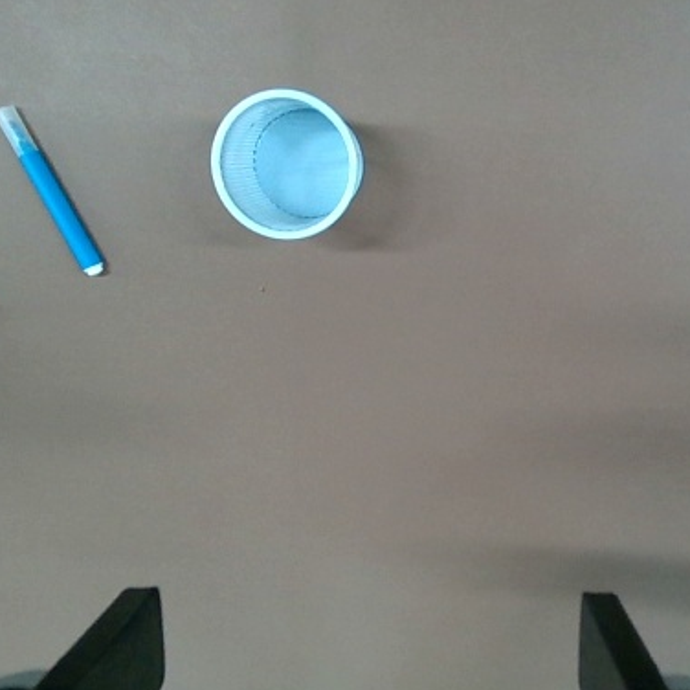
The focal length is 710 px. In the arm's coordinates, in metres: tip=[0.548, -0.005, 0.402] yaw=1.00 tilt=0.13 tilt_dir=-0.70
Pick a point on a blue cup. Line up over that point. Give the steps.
Blue cup: pixel (285, 155)
Where the gripper would land: (415, 302)
Error right in the picture ≈ -0.095 m
Error up in the picture ≈ 0.113 m
Picture right, in the arm's axes = (cos(yaw), sin(yaw)) = (cos(1.00), sin(1.00)) = (0.540, 0.841)
Picture up, in the arm's axes = (-sin(yaw), cos(yaw)) = (-0.841, 0.540)
Move = error right × picture right + error up × picture up = -0.095 × (0.540, 0.841) + 0.113 × (-0.841, 0.540) = (-0.146, -0.019) m
Target = tip + move = (0.548, -0.005) + (-0.146, -0.019) = (0.402, -0.024) m
Distance to move = √((-0.146)² + (-0.019)²) = 0.147 m
Lined up already (within 0.02 m)? 0.147 ≥ 0.02, so no
